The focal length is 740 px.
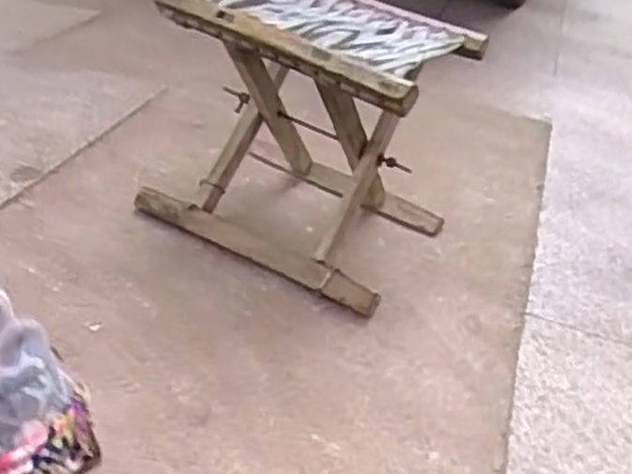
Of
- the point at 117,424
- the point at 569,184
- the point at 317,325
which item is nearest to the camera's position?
the point at 117,424

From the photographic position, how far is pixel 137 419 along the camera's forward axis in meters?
0.669

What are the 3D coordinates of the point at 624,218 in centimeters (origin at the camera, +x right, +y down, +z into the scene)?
(47.6, -2.9, 115.1)

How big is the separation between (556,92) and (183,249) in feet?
3.581

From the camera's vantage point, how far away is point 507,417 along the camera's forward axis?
0.742m

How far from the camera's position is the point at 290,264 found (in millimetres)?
903

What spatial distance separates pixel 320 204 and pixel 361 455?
52.1 cm

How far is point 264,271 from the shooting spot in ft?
2.984

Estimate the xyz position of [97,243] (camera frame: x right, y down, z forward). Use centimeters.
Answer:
(-27.6, 0.8, 93.8)

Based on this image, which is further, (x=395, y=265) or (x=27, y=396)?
(x=395, y=265)

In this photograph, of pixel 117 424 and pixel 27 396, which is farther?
pixel 117 424

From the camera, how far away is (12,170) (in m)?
1.078

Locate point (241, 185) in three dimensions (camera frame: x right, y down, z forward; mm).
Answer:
(-118, -82, 1178)

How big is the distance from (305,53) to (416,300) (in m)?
0.324

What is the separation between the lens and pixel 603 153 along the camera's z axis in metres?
1.342

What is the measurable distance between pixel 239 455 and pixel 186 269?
1.027ft

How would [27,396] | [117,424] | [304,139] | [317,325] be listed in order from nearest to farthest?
[27,396] < [117,424] < [317,325] < [304,139]

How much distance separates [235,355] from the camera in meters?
0.759

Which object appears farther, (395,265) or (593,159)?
(593,159)

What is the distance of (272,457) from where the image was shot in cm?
64.9

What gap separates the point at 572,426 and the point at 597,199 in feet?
1.792

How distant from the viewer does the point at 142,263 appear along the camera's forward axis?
89.1 centimetres

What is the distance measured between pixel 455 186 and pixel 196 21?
525 mm
